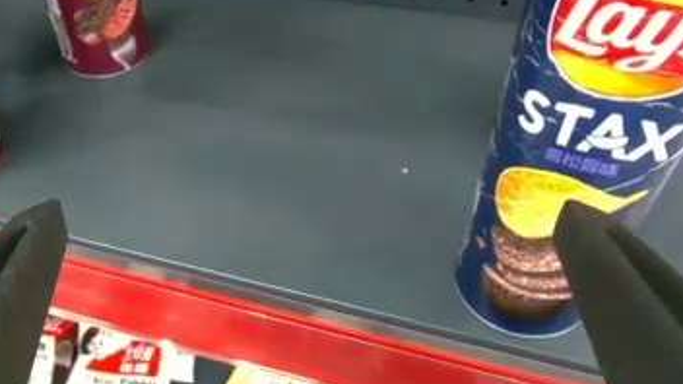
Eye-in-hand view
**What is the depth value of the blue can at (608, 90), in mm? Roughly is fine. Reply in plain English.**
The depth is 213 millimetres.

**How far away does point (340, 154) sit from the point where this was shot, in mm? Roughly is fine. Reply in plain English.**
Its depth is about 404 millimetres.

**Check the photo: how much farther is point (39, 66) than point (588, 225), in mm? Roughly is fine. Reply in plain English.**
It's 351 millimetres farther away.

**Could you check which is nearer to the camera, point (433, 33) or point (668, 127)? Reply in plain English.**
The closer one is point (668, 127).

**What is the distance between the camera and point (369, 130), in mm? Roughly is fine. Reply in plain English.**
Estimated at 421 millimetres.

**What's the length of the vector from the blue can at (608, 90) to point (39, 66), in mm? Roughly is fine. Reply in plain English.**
It's about 408 millimetres.

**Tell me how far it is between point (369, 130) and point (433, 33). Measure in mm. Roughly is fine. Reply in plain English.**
It's about 129 millimetres.

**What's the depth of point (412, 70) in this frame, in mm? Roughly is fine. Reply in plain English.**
It's 473 millimetres away.

